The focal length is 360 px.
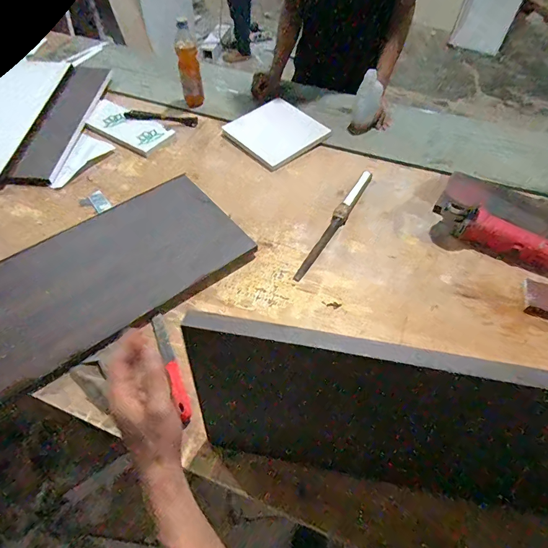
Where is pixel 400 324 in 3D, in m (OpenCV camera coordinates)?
(0.255, 0.102, 0.728)

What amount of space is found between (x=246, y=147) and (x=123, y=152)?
34.6cm

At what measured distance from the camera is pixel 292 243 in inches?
33.50

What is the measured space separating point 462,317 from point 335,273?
27.2 centimetres

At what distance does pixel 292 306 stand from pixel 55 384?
1.471 ft

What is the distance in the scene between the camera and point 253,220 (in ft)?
2.821

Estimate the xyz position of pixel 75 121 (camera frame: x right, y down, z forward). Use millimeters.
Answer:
(-590, -452, 1075)

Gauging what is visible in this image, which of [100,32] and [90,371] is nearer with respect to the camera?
[90,371]

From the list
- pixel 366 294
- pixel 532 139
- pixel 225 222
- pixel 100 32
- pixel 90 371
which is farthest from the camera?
pixel 100 32

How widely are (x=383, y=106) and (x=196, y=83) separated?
56.1cm

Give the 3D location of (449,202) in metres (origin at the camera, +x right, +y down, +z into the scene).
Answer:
(0.390, -0.159, 0.802)

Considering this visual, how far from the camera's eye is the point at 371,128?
1112 millimetres

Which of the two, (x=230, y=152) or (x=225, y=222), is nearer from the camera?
(x=225, y=222)

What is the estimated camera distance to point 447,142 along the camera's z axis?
109.2 cm

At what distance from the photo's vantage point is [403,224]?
856 mm

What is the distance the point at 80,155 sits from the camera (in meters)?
1.005

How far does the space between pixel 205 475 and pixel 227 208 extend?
1.863ft

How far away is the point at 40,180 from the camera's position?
94.2cm

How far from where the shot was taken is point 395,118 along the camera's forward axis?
108.8 centimetres

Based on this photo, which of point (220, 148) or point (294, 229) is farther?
point (220, 148)

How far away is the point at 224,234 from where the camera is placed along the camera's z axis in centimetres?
83.6

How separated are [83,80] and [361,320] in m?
1.140

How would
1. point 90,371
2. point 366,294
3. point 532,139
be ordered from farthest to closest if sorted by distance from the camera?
1. point 532,139
2. point 366,294
3. point 90,371
